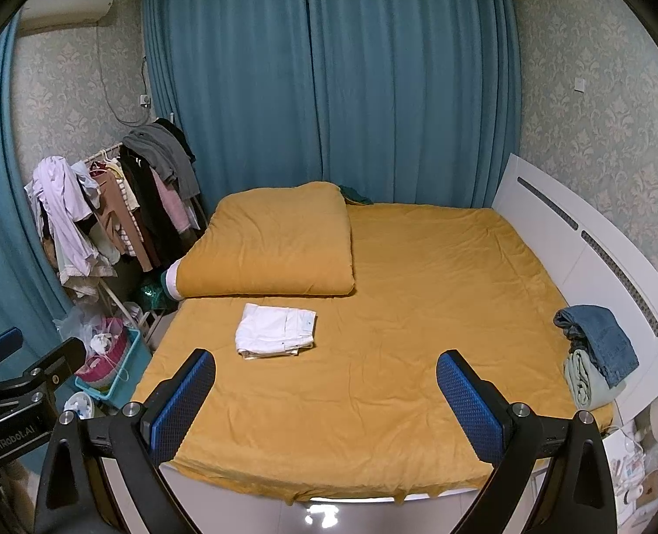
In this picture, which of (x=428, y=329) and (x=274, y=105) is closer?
(x=428, y=329)

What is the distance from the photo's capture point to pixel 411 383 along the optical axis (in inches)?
36.08

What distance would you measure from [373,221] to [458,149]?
829 millimetres

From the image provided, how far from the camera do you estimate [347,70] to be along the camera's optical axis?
1.362 metres

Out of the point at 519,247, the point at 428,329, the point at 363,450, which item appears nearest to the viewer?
the point at 363,450

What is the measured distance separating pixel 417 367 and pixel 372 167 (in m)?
1.350

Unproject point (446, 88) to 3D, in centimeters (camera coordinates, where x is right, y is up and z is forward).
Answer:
(76.2, 117.1, 139.5)

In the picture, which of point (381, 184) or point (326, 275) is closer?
point (326, 275)

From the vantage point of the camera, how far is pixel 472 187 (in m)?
1.820

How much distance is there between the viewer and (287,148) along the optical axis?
170.1 cm

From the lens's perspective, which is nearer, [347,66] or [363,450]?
[363,450]

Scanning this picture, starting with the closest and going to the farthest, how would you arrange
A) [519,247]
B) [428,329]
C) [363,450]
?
[363,450] → [428,329] → [519,247]

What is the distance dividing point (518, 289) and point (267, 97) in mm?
1875

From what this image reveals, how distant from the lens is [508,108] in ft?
4.573

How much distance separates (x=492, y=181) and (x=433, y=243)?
834 millimetres

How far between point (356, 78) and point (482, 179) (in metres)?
1.170

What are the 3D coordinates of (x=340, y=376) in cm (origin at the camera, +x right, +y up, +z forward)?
(4.3, -40.7, 96.5)

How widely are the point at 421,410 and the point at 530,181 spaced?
1.637 meters

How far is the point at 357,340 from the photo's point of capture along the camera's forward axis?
3.576 feet

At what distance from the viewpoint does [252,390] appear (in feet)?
3.024

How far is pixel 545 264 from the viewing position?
1341 mm

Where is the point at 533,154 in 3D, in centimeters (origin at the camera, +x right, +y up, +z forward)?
(142.5, 80.4, 140.5)

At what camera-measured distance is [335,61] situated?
1.327m
